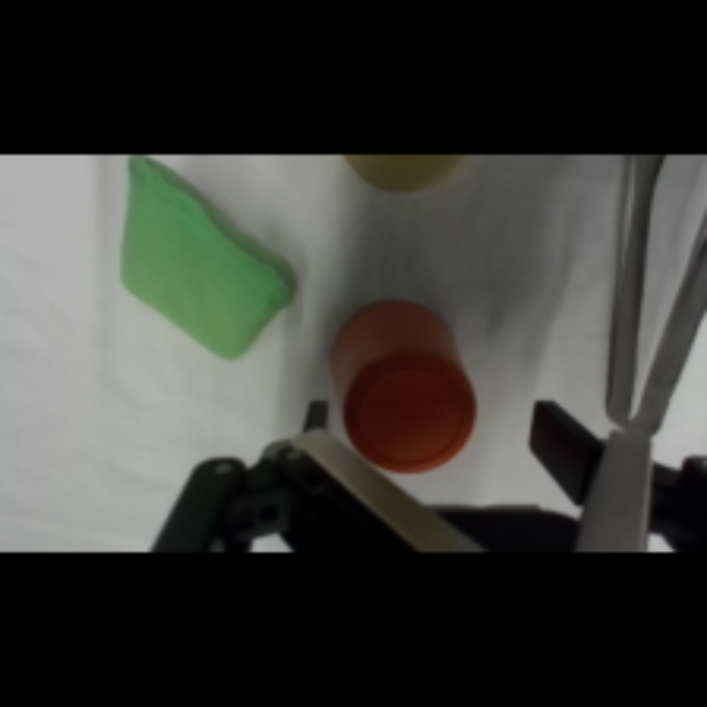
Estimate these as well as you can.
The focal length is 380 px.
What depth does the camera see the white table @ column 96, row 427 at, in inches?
The white table @ column 96, row 427 sits about 10.1in away.
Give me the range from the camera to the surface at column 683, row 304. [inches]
Approximately 9.0in.
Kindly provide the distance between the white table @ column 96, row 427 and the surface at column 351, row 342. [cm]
My estimate is 18.8cm.
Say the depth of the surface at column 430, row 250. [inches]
It's roughly 8.9in from the lens.
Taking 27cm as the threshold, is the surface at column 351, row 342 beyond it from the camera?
No.
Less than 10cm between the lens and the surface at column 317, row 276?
No.
